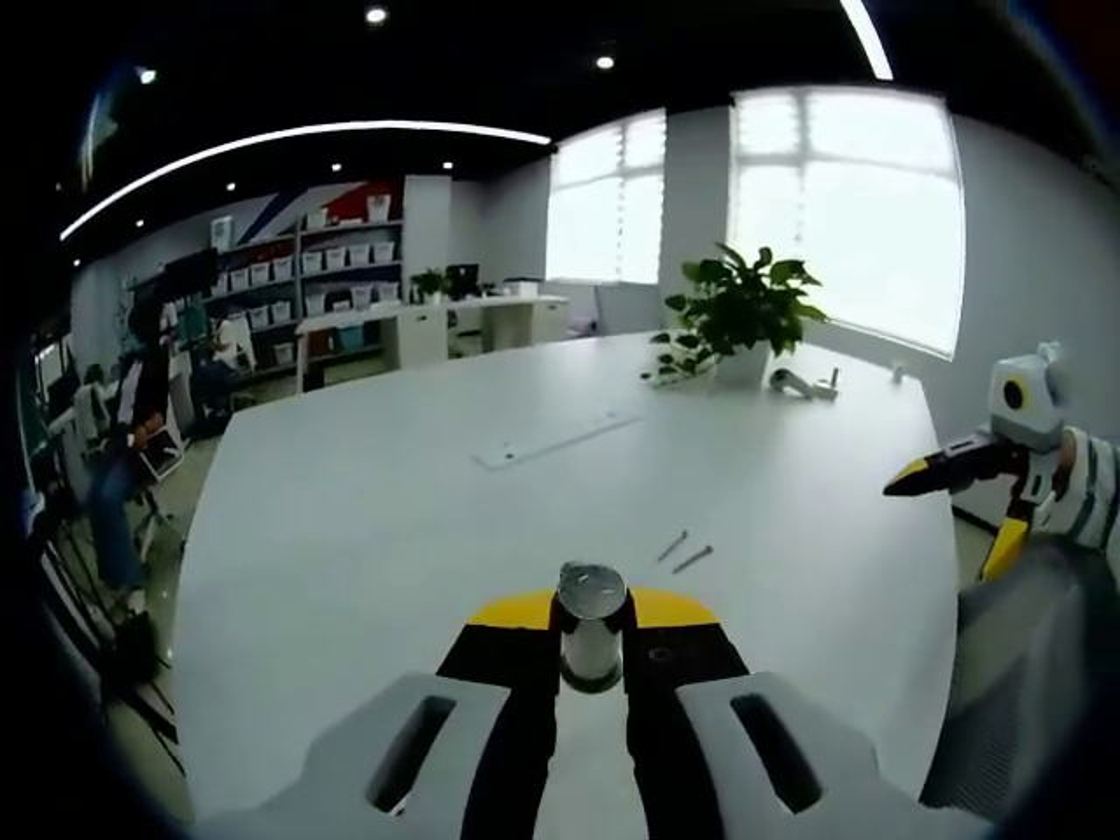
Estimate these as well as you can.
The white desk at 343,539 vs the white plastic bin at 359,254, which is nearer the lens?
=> the white desk
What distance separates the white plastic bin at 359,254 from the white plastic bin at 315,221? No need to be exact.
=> around 84cm
